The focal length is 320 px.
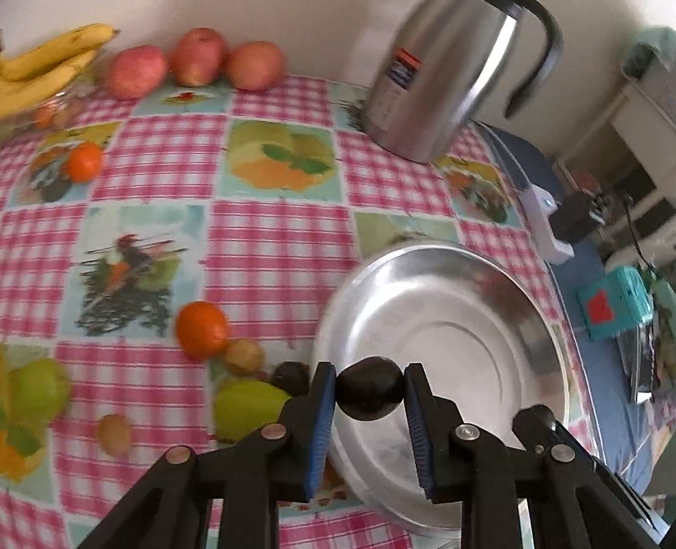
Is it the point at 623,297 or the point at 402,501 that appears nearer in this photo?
the point at 402,501

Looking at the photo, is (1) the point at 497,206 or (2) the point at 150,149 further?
(1) the point at 497,206

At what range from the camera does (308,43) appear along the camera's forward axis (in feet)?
1.145

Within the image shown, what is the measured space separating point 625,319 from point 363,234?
1.077 ft

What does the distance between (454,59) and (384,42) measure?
17.2 cm

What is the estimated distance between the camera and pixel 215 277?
0.722 ft

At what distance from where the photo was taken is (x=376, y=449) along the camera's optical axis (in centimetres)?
19.1

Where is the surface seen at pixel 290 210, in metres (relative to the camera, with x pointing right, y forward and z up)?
(-0.041, 0.267, 0.054)

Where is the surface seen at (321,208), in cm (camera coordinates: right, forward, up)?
(-1.5, 27.8, 5.9)

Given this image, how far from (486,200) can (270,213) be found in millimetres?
262

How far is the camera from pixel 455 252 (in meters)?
0.257

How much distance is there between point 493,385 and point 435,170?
0.835 feet

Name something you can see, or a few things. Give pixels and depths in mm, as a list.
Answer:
- dark fruit [371,388]: 109 mm
- steel plate [464,286]: 270 mm
- desk [277,234]: 253 mm

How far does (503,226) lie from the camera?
0.346 meters

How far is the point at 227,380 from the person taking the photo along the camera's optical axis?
0.190 metres

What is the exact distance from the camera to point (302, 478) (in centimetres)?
6.4

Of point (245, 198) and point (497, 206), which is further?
point (497, 206)

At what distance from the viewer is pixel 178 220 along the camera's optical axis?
0.765ft
